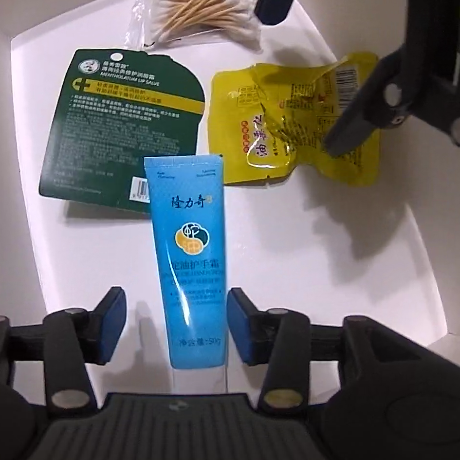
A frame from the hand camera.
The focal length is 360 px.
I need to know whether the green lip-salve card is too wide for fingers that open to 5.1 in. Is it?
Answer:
no
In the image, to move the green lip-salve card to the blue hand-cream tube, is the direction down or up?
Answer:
down
